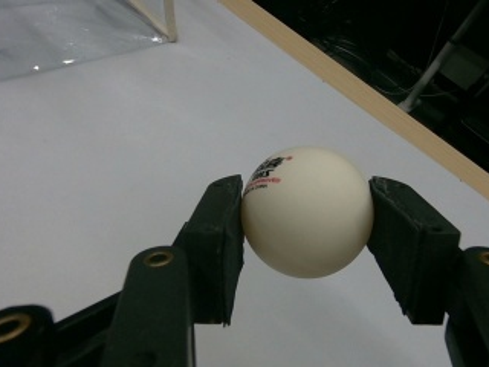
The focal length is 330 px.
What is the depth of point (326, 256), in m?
0.09
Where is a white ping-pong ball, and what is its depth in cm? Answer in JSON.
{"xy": [307, 210], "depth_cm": 8.4}
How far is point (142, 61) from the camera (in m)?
0.34
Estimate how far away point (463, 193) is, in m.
0.36
